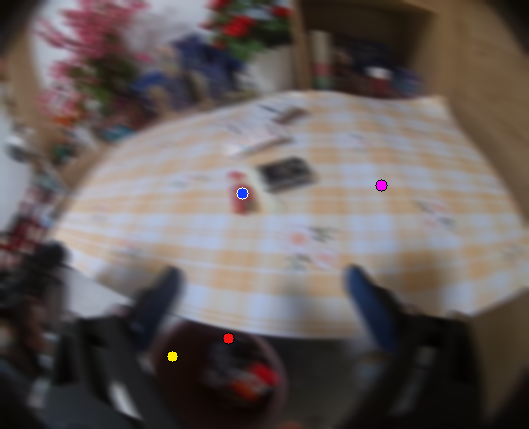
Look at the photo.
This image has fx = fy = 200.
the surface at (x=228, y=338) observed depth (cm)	42.7
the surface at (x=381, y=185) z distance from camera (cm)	25.8
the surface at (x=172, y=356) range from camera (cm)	31.7
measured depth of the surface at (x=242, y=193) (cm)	28.1
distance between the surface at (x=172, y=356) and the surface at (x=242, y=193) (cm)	37.5
